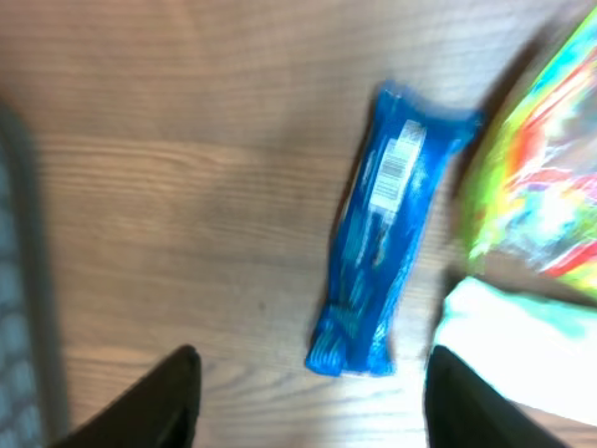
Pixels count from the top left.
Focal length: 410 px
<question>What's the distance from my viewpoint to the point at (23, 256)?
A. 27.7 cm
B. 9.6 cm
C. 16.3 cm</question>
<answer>A</answer>
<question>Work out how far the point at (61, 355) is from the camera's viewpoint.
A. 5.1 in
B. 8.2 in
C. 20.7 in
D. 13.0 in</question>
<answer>D</answer>
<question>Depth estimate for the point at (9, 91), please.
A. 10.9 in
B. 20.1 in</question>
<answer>A</answer>
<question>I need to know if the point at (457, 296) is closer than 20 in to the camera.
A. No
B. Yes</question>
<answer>B</answer>
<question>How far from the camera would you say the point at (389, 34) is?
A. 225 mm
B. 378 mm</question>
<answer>A</answer>
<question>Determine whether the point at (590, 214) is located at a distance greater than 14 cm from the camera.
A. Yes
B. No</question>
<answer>A</answer>
